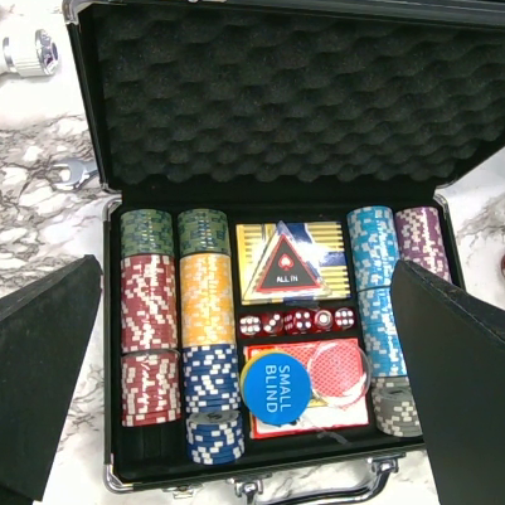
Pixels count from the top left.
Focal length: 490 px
The axial distance from the jaws to the blue disc @ <277, 388> is 4.9 cm.
Relative to my fingers, the white pipe fitting is on my left.
Only counting the approach direction, the briefcase is forward of the fingertip plane by 15.9 cm.
From the end effector fingertips to the small wrench it is 31.1 cm.
With the gripper as reference, the blue disc @ <277, 388> sits to the right.
